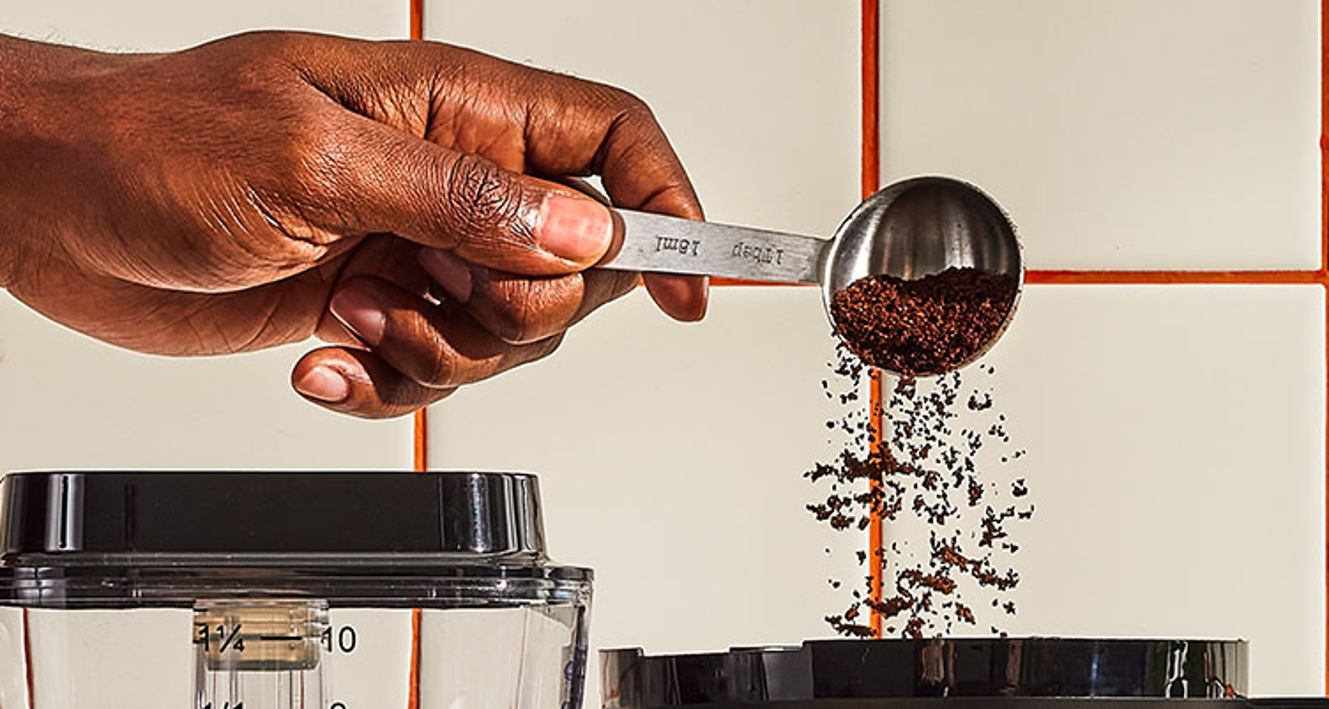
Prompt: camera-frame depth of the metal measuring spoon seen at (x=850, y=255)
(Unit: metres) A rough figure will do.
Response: around 0.55 m

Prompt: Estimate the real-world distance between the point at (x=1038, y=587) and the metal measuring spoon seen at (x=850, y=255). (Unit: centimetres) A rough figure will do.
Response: around 14 cm

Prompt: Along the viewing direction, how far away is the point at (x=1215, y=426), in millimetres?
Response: around 662 mm

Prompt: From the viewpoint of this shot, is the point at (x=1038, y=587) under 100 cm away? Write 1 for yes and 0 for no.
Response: 1

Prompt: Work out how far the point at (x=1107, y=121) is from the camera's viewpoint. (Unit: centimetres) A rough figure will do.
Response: around 66 cm

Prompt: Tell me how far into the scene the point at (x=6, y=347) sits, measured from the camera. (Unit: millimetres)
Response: around 657 mm

